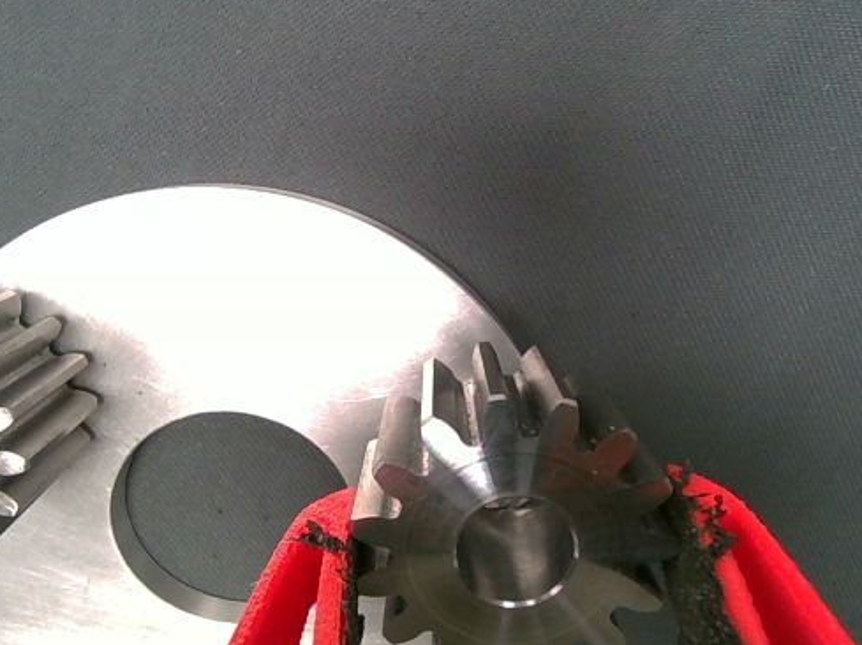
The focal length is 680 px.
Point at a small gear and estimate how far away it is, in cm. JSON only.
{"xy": [506, 526], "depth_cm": 9.1}
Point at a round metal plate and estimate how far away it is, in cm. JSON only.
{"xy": [214, 300], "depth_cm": 12.5}
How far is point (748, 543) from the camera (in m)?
0.076
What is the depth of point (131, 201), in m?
0.120
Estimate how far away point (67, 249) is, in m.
0.121
